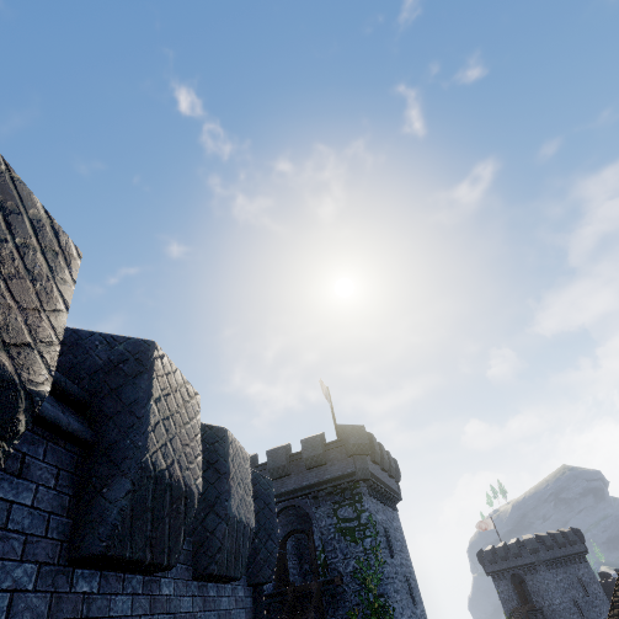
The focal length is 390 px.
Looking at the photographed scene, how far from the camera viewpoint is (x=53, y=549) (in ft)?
9.06

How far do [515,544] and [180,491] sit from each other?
2724 inches

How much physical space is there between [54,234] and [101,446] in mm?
1785

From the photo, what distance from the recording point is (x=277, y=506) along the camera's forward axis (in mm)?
25184

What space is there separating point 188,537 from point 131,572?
1.48 m

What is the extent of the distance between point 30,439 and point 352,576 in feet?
78.2

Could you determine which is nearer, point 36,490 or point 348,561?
point 36,490

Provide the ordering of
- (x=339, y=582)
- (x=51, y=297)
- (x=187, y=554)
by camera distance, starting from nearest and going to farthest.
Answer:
(x=51, y=297) < (x=187, y=554) < (x=339, y=582)

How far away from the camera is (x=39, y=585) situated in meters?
2.59

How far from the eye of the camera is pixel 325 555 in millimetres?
22768

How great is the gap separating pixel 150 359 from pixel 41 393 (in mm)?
1580

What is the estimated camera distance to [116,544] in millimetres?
2977

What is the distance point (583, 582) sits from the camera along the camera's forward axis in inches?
2178

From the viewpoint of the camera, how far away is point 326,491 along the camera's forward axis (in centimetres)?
2457

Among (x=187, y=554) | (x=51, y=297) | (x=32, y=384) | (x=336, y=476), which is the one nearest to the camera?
(x=32, y=384)

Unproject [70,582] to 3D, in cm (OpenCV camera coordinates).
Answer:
(-170, 195, 286)

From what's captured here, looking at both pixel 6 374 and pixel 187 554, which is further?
pixel 187 554

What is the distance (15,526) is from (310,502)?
24584 millimetres

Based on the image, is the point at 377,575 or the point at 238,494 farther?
the point at 377,575

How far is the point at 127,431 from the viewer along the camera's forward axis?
3.37 meters

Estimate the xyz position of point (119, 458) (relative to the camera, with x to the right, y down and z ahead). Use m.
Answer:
(-1.54, 1.21, 3.24)

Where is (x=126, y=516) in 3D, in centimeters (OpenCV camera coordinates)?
(-140, 158, 306)

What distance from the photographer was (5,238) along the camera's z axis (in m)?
2.15
